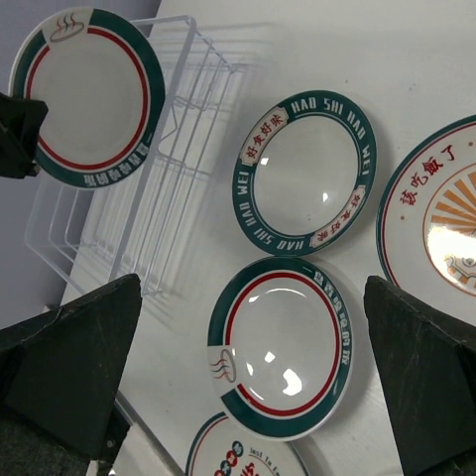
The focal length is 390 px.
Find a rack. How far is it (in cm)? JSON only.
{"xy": [123, 225], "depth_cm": 71.0}
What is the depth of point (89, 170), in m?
0.437
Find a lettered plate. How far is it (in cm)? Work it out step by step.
Pixel: (280, 331)
Edge pixels: (280, 258), (280, 439)
Span in pixels = 439 - 258 = 181 px
True span: about 19.5 cm
Depth = focal length * true span / span in pixels = 390 * 19.5 / 181 = 42.0 cm
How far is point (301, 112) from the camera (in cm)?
48.1
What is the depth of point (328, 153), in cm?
45.7
